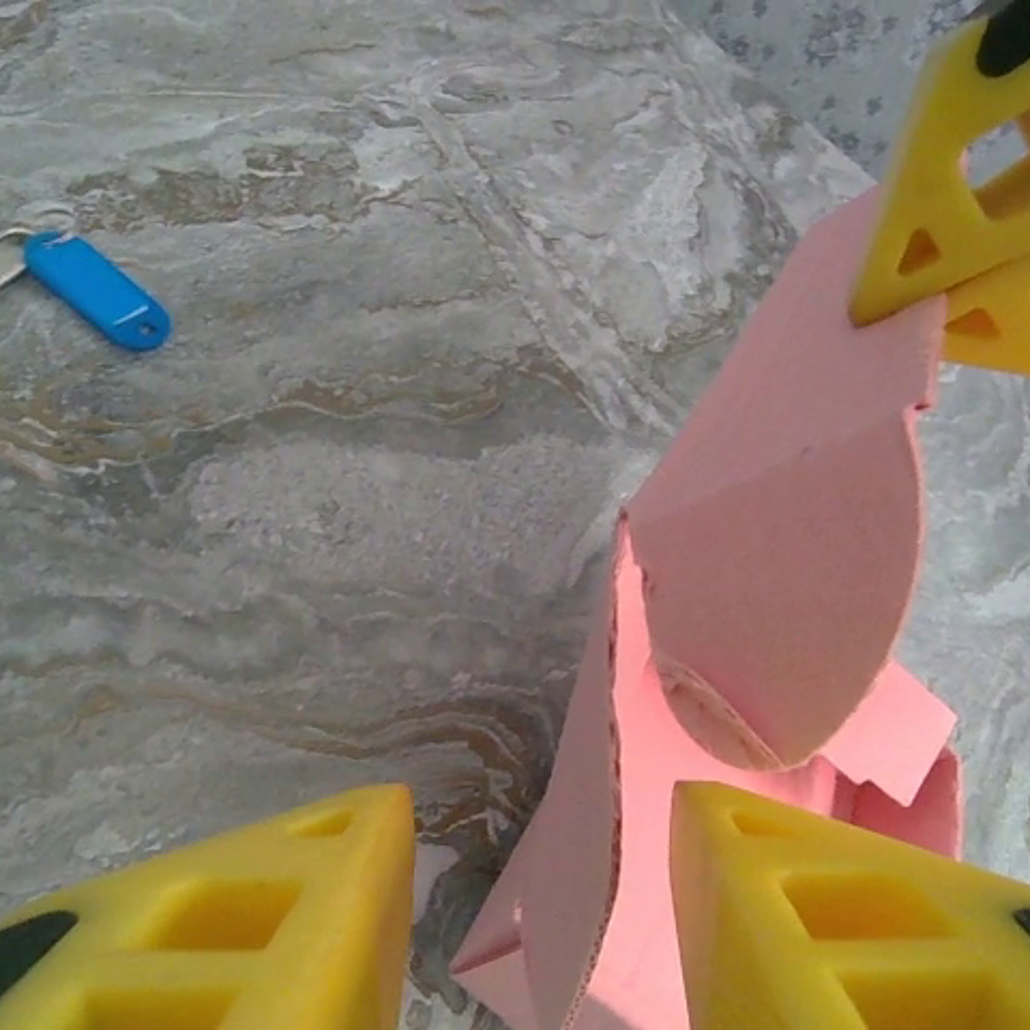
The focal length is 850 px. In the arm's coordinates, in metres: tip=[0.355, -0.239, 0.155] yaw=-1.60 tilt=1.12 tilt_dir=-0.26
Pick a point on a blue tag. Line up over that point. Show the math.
Blue tag: at (71, 267)
Where the gripper would land: (292, 976)
Offset right in the image ≈ -0.101 m
Offset up in the image ≈ 0.186 m
Image right, in the arm's axes = (cos(yaw), sin(yaw)) = (cos(-1.60), sin(-1.60)) = (-0.029, -1.000)
Image up, in the arm's axes = (-sin(yaw), cos(yaw)) = (1.000, -0.029)
Move = offset right × image right + offset up × image up = -0.101 × (-0.029, -1.000) + 0.186 × (1.000, -0.029) = (0.189, 0.096) m
Goal = tip + move = (0.355, -0.239) + (0.189, 0.096) = (0.544, -0.143) m
Length of the move = √(0.189² + 0.096²) = 0.212 m
Lined up before the move (within 0.02 m)? 0.212 ≥ 0.02, so no
